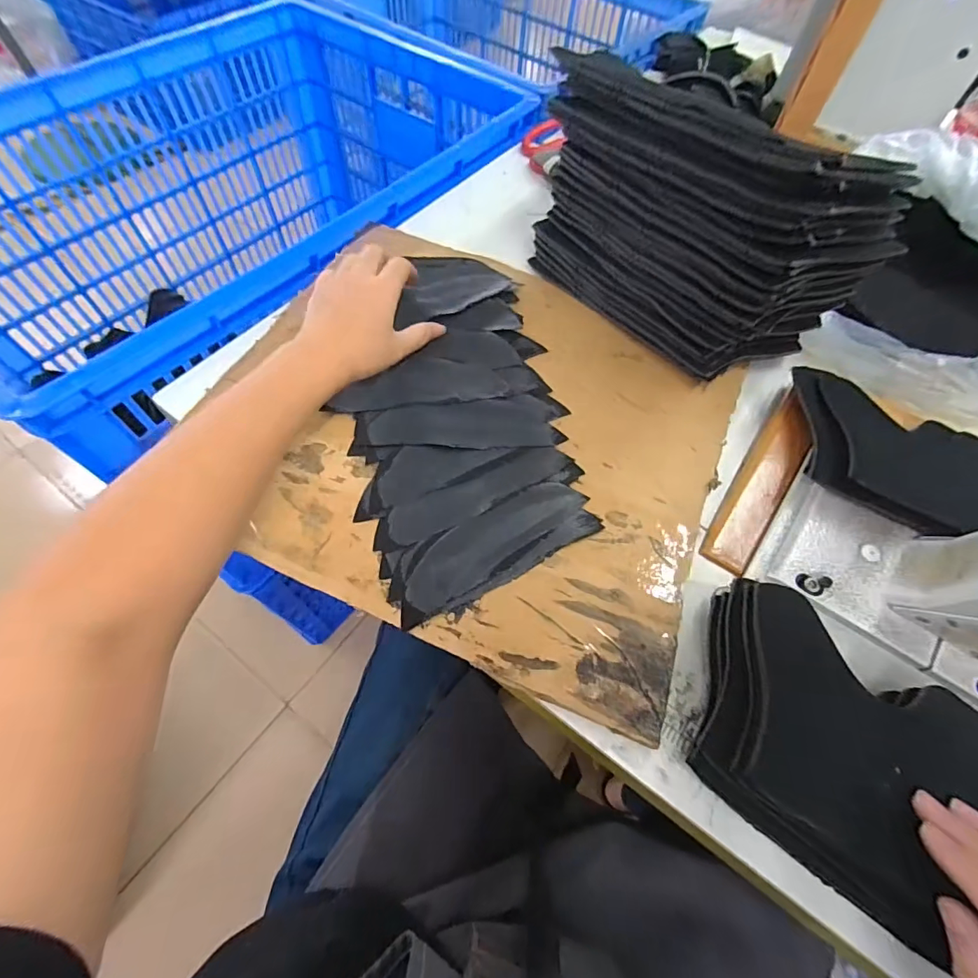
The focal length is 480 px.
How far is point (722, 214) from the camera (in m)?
0.318
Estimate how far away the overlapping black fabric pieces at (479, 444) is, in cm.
38.1
